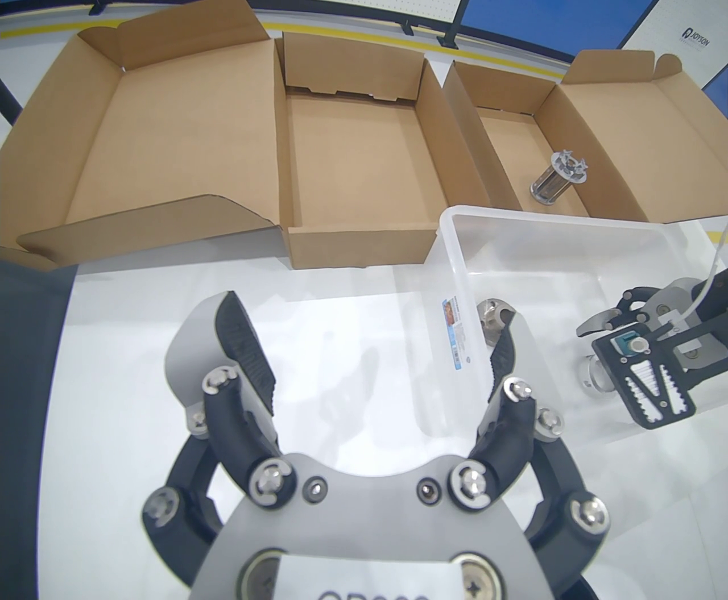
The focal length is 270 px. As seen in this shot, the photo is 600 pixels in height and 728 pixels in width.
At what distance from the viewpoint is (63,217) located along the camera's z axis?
24.7 centimetres

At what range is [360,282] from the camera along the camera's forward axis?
29.6 centimetres

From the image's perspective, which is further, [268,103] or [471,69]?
[471,69]

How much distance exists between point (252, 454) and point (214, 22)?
0.46 m

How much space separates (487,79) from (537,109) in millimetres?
128

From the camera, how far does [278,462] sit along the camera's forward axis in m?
0.07

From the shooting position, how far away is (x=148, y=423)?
0.710 ft

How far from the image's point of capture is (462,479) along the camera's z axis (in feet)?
0.20

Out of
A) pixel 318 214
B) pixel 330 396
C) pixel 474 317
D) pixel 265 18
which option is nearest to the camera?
pixel 474 317

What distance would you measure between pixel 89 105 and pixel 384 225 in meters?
0.37

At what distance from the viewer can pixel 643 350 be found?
17.0 centimetres

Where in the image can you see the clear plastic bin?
[455, 226]

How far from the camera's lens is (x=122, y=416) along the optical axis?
215mm

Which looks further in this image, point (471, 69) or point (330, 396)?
point (471, 69)

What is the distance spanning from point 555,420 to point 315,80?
1.567 feet

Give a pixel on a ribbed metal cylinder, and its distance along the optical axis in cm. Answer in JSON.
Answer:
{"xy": [557, 178], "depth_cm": 35.9}

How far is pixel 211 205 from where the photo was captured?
0.19 metres

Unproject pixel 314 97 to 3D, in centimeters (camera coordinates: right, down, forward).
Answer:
(-6.4, -30.5, 39.3)

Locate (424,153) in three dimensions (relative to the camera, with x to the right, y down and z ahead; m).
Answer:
(0.096, -0.216, 0.388)
